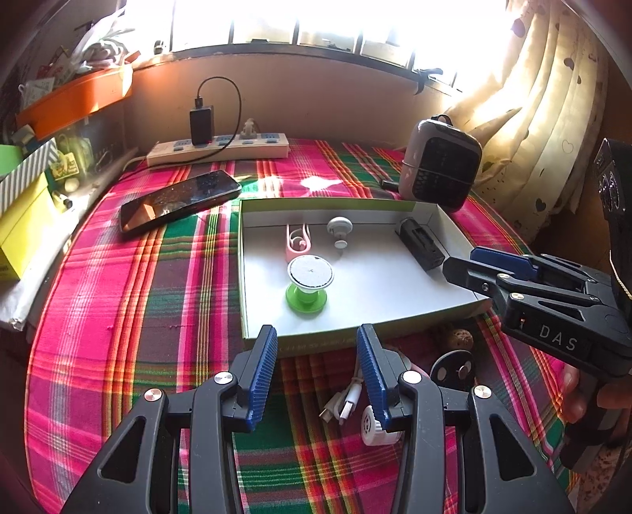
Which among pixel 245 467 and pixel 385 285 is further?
pixel 385 285

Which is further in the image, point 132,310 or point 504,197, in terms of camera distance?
point 504,197

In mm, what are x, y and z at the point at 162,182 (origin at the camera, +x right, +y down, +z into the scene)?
(-234, -131, 301)

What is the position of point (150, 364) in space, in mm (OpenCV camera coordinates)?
(-121, 70, 138)

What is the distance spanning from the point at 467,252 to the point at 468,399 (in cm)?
22.0

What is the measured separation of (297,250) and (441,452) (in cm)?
19.5

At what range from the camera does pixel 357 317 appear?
0.631ft

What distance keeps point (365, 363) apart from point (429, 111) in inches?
25.25

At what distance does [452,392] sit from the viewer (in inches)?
2.76

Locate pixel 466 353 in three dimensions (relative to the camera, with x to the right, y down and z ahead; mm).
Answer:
(116, 65, 153)

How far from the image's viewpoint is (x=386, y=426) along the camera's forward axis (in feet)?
0.206

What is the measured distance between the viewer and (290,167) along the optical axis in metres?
0.363

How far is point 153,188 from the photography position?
0.946 feet

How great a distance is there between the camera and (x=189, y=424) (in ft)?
0.205

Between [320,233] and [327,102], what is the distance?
39.1 centimetres

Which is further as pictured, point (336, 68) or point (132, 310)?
point (336, 68)

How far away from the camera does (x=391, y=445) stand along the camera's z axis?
12.6 centimetres

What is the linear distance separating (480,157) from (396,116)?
309 mm

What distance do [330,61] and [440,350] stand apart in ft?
1.834

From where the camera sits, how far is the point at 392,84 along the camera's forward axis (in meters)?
0.428

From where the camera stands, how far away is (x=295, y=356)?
163 mm

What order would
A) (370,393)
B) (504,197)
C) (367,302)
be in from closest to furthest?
(370,393), (367,302), (504,197)

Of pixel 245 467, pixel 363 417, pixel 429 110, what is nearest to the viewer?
pixel 245 467
